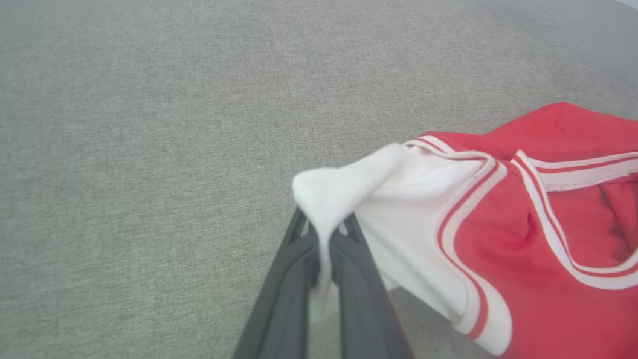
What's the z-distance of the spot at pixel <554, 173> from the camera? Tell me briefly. 7.9 inches.
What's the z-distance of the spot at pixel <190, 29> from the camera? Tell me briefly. 10.6 inches.
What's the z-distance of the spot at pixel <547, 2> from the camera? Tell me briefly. 14.6 inches.
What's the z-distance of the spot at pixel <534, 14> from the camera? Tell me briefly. 13.7 inches.
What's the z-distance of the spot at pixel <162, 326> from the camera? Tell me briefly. 6.2 inches.
